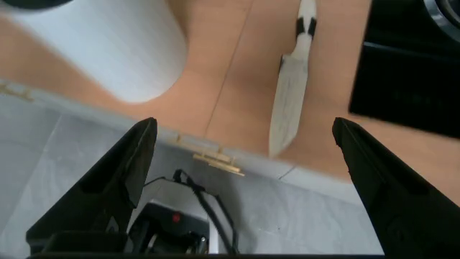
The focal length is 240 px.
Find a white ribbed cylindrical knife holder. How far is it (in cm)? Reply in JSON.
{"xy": [108, 50], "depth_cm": 26.7}
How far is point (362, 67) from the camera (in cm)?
39.0
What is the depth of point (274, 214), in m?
1.102
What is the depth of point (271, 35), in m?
0.426
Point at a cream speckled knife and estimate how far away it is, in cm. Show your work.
Location: (290, 93)
Opposite edges: (279, 76), (306, 80)
Size in the image = sqrt((306 - 279)**2 + (80 - 76)**2) = 27 px
True size ~ 4.5 cm
Distance from the camera = focal length * true size / size in the image = 240 * 4.5 / 27 = 40.0 cm
